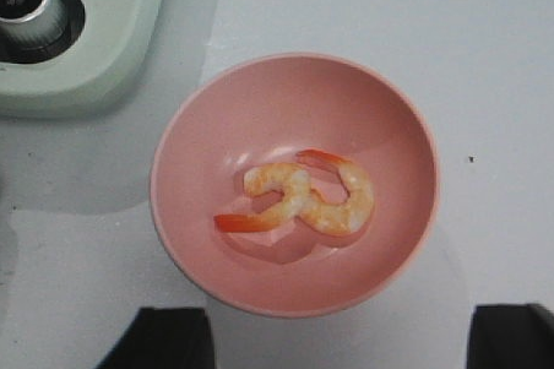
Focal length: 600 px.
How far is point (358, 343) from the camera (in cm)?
30.9
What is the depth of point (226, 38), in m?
0.385
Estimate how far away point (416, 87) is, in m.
0.370
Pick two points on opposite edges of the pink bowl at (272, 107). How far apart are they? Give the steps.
Real size: about 13.2 cm
Opposite edges: (151, 185), (436, 185)
Size in the image = 436 - 151 = 285 px
